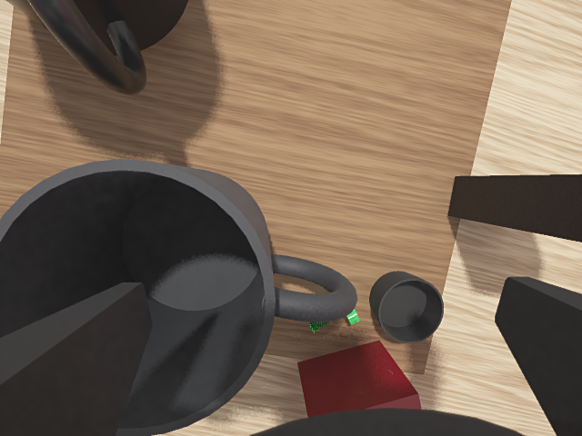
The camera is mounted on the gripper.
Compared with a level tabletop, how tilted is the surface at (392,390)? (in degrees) 90
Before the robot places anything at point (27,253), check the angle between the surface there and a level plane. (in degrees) 90
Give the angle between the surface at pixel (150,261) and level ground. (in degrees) 0
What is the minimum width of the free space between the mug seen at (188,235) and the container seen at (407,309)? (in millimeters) 34
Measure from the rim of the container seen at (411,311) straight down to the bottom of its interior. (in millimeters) 16
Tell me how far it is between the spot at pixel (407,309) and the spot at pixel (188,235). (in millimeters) 134
